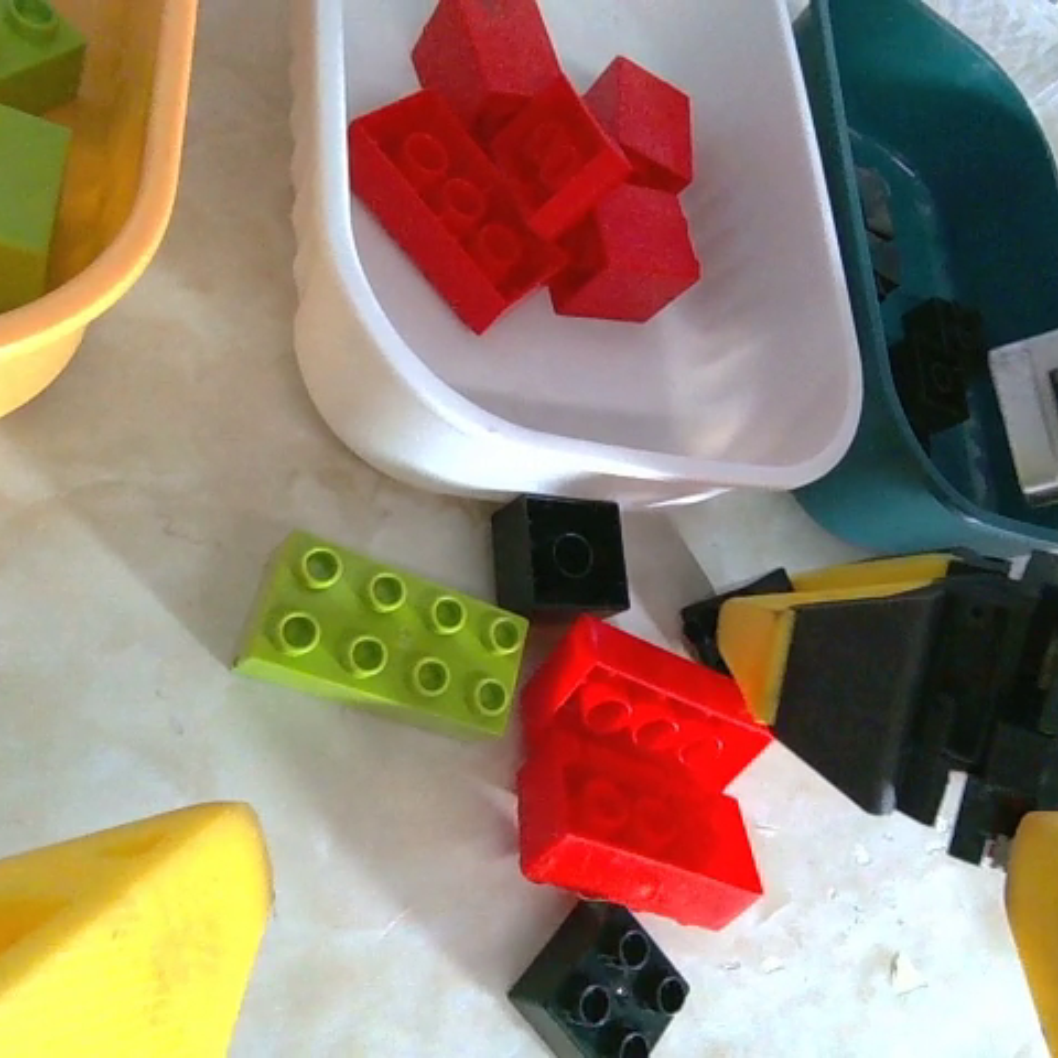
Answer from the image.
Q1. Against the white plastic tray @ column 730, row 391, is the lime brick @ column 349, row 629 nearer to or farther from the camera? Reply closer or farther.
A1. closer

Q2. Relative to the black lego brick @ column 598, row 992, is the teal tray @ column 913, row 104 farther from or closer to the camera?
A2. farther

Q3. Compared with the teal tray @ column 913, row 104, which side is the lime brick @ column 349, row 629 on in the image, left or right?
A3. left

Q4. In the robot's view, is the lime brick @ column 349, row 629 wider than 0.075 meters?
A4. no

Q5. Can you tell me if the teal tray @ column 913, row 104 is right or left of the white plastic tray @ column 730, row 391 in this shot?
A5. right

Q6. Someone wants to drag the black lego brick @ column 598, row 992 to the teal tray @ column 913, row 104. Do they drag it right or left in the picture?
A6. right

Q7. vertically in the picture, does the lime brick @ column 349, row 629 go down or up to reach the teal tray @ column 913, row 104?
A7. up

